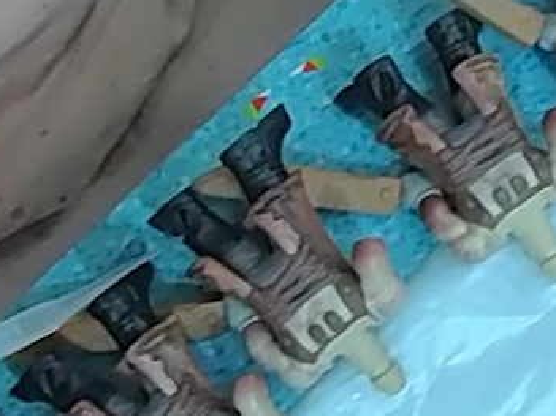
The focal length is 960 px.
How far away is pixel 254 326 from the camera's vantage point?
201 millimetres

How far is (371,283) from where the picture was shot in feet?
0.620

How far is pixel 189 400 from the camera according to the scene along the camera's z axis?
189mm

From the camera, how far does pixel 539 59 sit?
22.2 centimetres

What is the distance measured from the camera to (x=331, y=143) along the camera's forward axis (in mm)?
222

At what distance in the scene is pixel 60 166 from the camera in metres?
0.363

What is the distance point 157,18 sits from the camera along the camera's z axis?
35.8 centimetres

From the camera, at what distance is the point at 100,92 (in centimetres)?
35.4

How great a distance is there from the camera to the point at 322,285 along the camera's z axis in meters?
0.192
